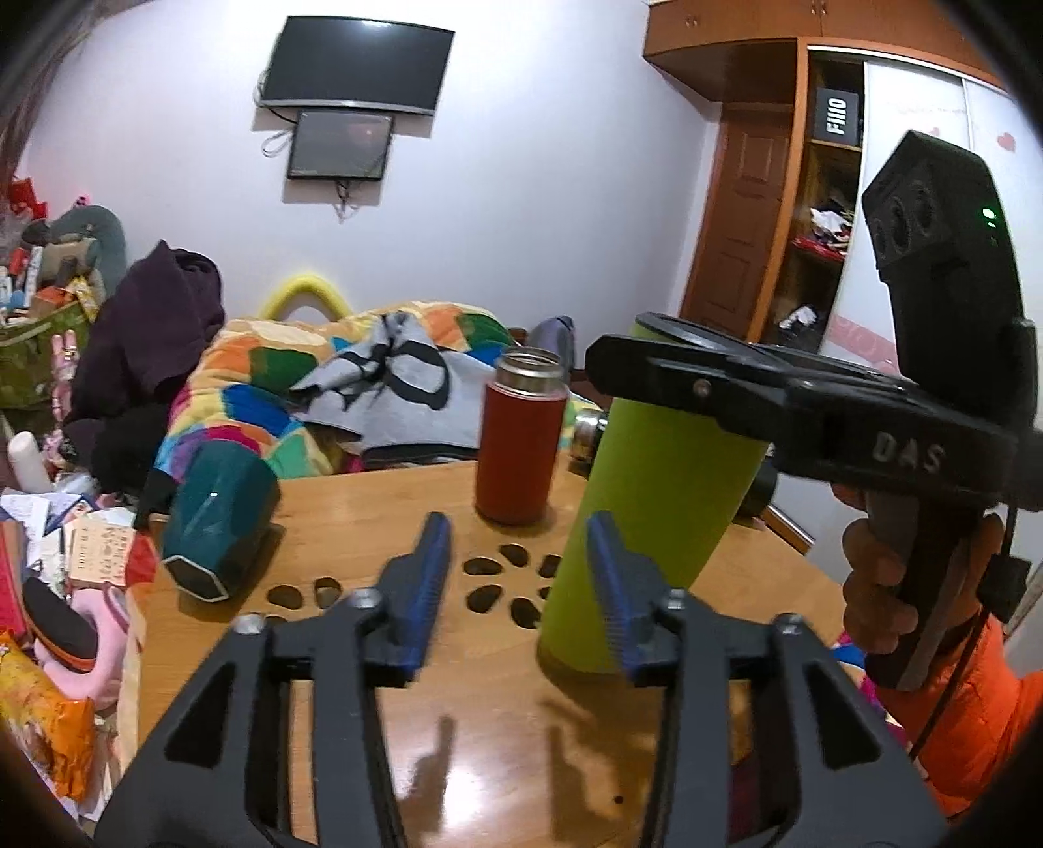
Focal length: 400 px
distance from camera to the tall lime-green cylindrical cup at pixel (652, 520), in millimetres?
about 128mm

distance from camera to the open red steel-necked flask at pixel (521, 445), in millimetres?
about 276mm

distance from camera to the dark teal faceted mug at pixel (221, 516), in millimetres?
about 178mm

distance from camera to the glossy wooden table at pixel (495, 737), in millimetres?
about 149mm

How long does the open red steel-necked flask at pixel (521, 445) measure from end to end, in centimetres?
about 13.8cm

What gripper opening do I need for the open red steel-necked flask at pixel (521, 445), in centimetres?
about 5.7cm

